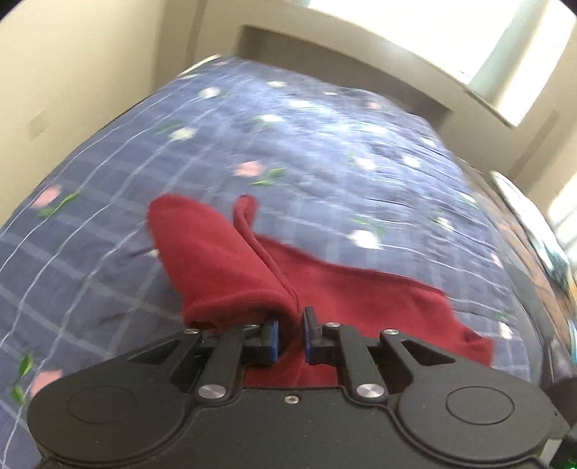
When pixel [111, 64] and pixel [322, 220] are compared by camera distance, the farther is pixel [111, 64].
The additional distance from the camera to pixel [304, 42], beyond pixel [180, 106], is 90.7 centimeters.
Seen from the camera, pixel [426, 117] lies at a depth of 159.7 centimeters.
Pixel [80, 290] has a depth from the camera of 23.4 centimeters.
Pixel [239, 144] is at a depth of 49.7 centimeters.
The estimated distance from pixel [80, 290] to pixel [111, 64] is 145.3 centimeters.
